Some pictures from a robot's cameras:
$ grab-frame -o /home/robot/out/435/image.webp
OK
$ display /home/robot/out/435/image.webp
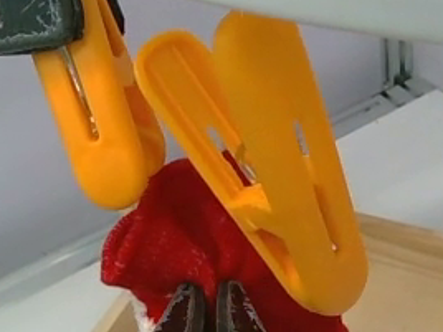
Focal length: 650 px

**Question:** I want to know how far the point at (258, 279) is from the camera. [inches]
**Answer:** That's 5.9 in.

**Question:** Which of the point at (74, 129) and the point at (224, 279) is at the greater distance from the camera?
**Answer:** The point at (224, 279) is the more distant one.

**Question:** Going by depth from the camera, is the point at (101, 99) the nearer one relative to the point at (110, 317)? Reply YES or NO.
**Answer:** YES

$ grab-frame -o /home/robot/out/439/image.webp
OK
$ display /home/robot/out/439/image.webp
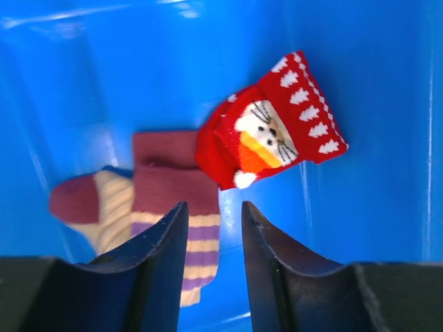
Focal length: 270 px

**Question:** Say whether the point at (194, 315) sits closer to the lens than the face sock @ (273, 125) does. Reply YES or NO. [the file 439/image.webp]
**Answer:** NO

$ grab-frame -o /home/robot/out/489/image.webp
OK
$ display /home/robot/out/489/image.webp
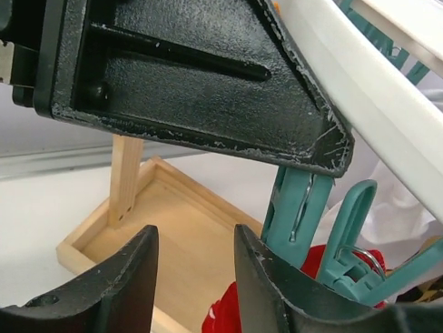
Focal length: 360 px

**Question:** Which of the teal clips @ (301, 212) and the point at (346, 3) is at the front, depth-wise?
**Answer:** The teal clips @ (301, 212), by the look of it.

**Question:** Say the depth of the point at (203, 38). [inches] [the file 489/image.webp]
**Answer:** It's 3.7 in away.

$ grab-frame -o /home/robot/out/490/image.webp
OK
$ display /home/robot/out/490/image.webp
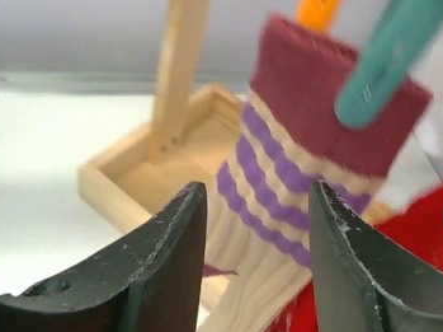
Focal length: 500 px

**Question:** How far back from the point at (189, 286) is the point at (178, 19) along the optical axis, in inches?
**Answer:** The point at (178, 19) is farther by 14.3 in.

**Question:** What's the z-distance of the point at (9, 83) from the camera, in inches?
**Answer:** The camera is 28.5 in from the point at (9, 83).

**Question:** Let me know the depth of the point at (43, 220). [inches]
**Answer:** 22.8 in or so.

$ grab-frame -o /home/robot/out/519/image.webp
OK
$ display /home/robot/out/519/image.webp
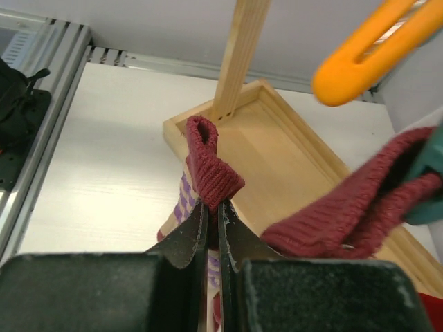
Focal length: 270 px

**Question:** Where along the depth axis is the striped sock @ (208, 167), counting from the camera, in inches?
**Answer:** Somewhere near 4.9 in.

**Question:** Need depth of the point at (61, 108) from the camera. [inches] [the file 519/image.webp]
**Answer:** The point at (61, 108) sits about 19.8 in away.

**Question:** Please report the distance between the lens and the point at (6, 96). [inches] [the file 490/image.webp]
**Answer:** The camera is 26.9 in from the point at (6, 96).

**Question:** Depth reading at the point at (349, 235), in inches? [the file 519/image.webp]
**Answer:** About 4.1 in from the camera.

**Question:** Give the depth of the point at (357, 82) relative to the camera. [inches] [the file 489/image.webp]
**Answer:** 3.6 in from the camera.

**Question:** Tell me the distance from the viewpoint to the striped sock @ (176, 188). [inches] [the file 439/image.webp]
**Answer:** Maybe 9.0 in.

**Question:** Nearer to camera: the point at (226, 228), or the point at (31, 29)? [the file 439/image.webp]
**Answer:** The point at (31, 29) is nearer.

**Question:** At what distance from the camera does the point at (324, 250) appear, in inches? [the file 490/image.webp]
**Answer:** It's roughly 4.6 in from the lens.

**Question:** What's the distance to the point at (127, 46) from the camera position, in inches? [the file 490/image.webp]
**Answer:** 30.8 in or so.

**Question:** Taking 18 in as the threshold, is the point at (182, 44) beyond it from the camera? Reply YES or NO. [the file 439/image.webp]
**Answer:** NO

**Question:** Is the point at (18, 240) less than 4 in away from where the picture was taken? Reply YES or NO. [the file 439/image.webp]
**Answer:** NO

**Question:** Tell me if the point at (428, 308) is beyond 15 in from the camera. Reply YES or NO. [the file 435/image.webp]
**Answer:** YES

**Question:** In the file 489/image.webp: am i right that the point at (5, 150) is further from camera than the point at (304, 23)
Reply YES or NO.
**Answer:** YES

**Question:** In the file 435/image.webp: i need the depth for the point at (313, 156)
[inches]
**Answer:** Maybe 4.0 in.

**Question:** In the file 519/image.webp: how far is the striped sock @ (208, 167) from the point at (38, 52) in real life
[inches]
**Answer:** Close to 23.9 in.

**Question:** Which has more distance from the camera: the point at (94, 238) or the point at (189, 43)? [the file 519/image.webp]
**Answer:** Looks like the point at (189, 43).

